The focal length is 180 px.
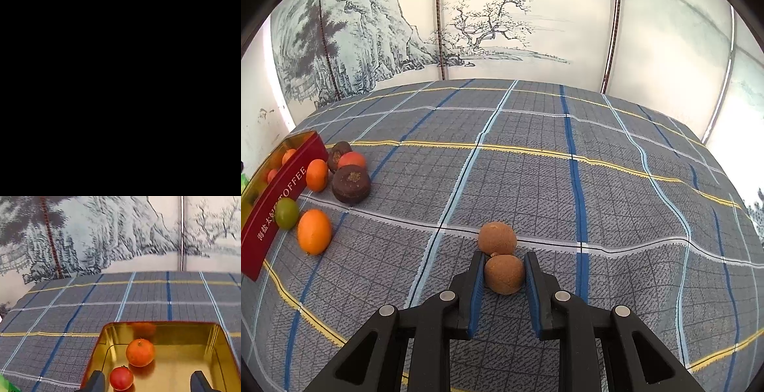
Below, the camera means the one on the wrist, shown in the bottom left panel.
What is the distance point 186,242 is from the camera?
607mm

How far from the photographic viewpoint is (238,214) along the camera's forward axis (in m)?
0.49

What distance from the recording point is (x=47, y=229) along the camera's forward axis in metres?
0.61

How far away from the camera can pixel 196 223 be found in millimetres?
563

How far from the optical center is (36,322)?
39.0 cm

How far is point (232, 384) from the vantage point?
0.503 feet

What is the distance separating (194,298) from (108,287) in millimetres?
228

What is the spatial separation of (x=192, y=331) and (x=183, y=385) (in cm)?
8.3

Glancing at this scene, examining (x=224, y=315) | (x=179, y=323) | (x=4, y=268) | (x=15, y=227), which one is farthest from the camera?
(x=4, y=268)

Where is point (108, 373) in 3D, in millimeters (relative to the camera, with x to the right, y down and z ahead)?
(-20, 113, 235)

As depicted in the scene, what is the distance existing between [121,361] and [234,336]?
0.20 metres

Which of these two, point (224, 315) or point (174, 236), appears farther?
point (174, 236)

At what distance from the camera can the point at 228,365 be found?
0.570ft

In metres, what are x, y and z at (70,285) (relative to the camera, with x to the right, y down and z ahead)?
(-0.160, -0.032, 0.545)

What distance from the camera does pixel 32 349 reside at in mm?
305

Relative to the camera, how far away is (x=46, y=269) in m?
0.70

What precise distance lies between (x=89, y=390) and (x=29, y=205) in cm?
71.9

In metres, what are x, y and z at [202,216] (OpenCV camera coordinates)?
(0.278, -0.298, 0.543)

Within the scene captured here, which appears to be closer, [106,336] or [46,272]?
[106,336]

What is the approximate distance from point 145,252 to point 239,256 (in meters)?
0.37

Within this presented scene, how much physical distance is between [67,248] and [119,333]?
19.81 inches

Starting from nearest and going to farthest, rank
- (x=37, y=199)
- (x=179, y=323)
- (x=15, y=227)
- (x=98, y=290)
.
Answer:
(x=179, y=323), (x=98, y=290), (x=37, y=199), (x=15, y=227)

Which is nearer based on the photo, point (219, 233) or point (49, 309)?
point (49, 309)
